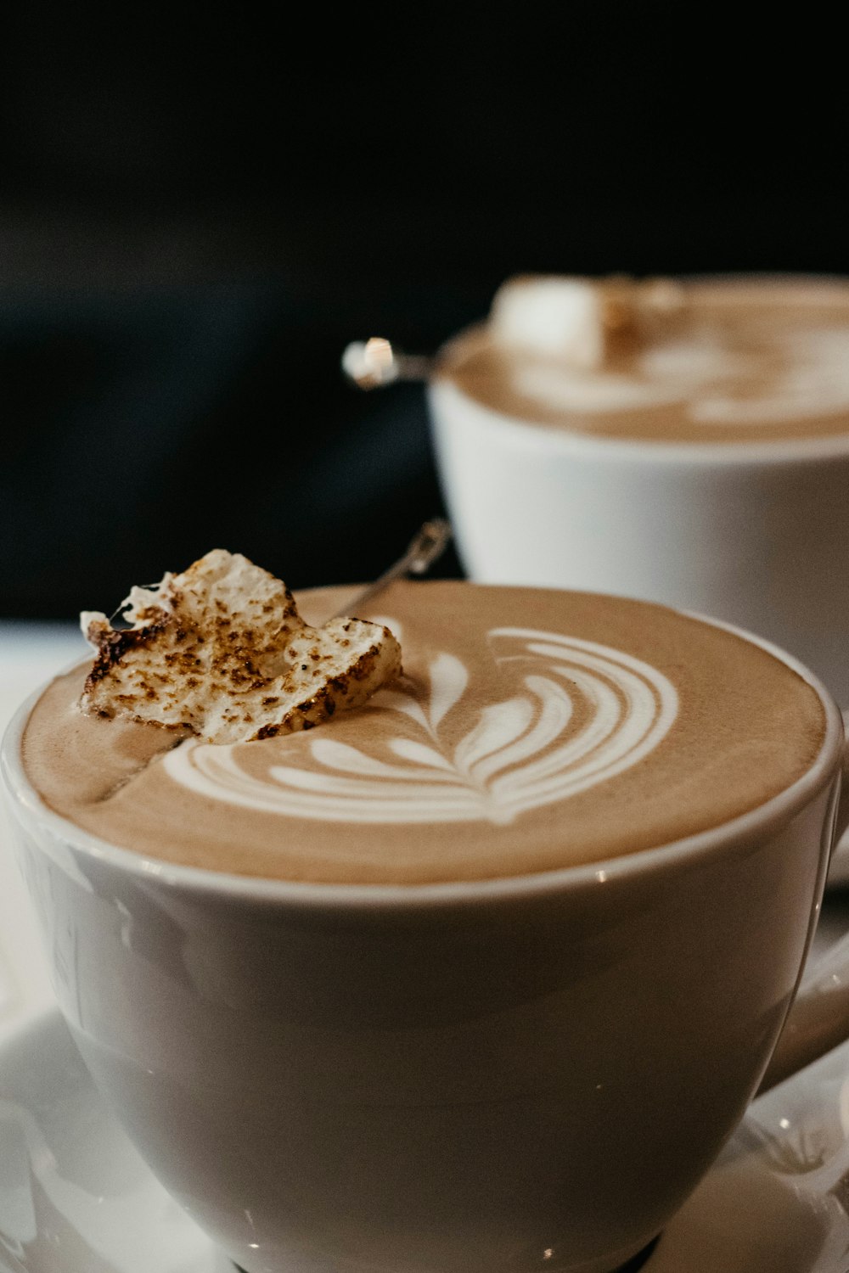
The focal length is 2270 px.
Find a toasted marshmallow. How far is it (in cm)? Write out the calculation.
Position in the image: (231, 656)
Edge pixels: (88, 641), (399, 664)
Apparent size = sqrt((399 - 88)^2 + (664 - 641)^2) = 312 px
True size ≈ 3.7 cm
Depth = focal length * true size / apparent size = 2270 * 3.7 / 312 = 26.9 cm
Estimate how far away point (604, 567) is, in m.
0.390
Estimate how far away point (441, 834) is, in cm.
23.5
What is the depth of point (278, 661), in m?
0.274
